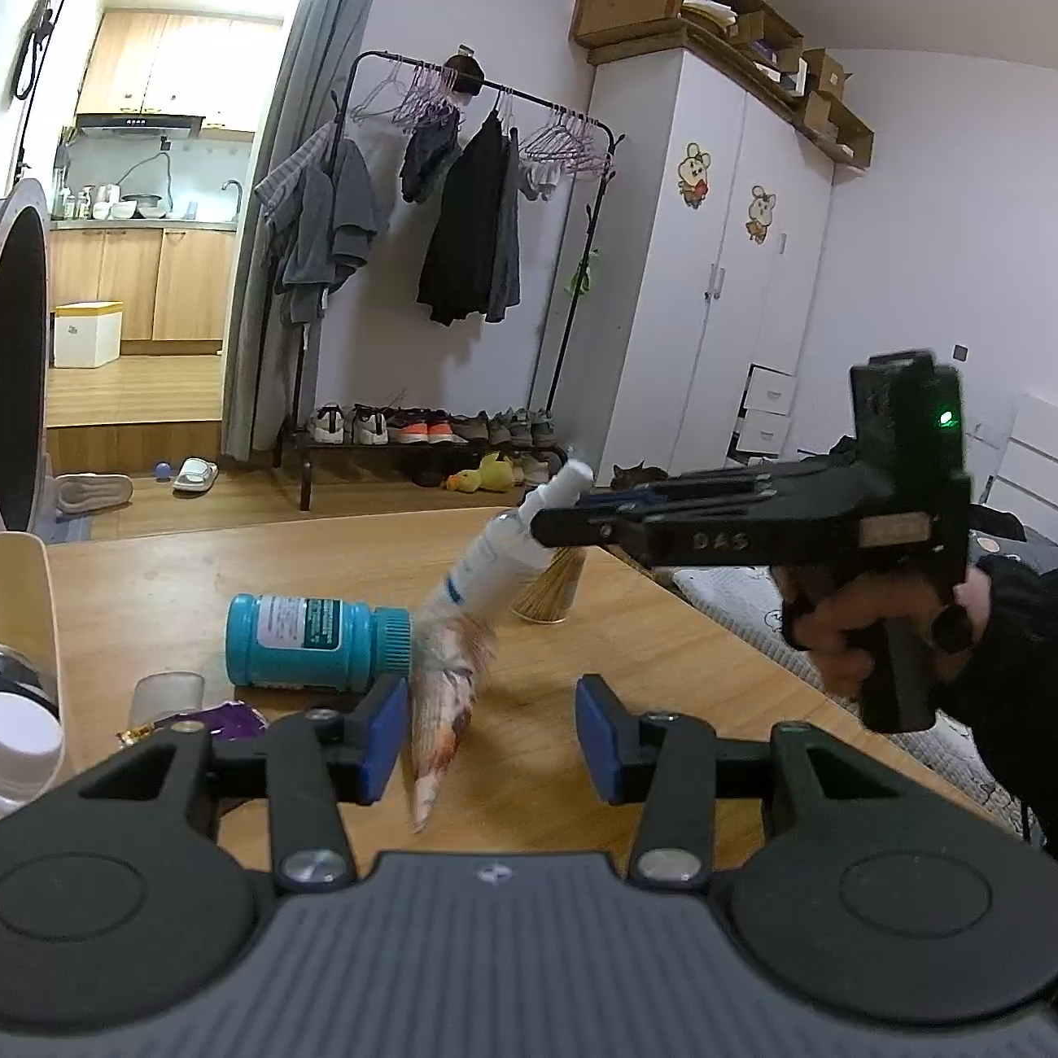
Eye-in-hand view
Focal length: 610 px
Check whether the width of the teal jar is under 0.02 m. Write 1 for yes and 0 for no.
0
Find the distance between the teal jar and the camera. Answer in meters.
0.276 m
